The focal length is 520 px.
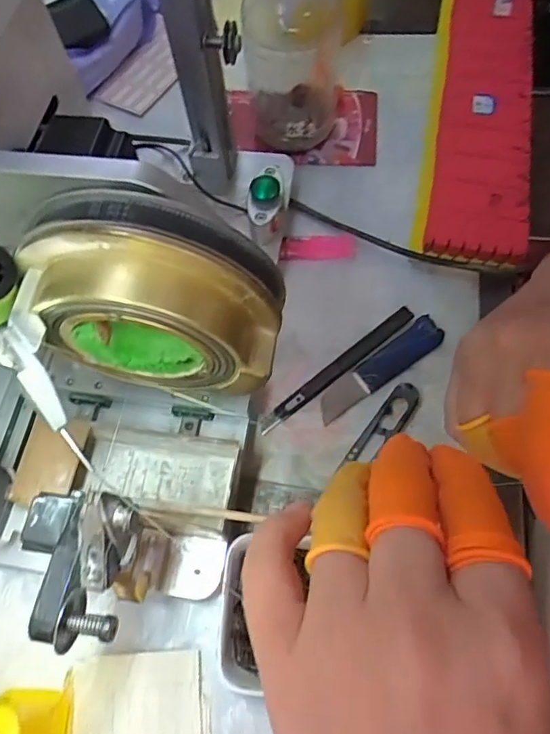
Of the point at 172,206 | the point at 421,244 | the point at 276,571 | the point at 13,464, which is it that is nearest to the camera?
the point at 276,571

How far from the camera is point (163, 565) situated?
0.318 meters

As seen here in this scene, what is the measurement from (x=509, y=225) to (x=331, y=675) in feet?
1.179

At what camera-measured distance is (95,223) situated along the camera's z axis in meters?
0.191

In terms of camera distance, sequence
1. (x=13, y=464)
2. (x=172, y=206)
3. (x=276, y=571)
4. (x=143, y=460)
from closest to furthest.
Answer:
(x=276, y=571), (x=172, y=206), (x=13, y=464), (x=143, y=460)

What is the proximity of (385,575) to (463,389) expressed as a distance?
0.101m

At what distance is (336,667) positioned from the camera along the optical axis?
129 millimetres

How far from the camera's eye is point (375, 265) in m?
0.416

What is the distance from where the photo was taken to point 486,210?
0.403m

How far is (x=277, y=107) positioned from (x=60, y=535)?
378 mm

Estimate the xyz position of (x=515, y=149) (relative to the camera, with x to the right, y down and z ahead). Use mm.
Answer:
(194, -175, 417)

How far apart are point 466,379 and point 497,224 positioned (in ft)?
0.779

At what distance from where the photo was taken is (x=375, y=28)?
0.505 meters

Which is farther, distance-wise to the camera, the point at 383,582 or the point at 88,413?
the point at 88,413

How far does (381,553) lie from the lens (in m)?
0.137

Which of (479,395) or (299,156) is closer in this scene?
(479,395)

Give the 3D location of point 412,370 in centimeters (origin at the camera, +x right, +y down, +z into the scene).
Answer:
(9.9, 0.2, 38.0)

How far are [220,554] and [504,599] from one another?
21.6cm

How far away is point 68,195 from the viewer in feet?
0.664

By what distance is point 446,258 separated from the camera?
399 millimetres

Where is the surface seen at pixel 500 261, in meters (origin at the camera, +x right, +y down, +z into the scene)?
(0.170, -0.079, 0.393)

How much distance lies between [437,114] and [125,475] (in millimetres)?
386

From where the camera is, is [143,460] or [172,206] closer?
[172,206]
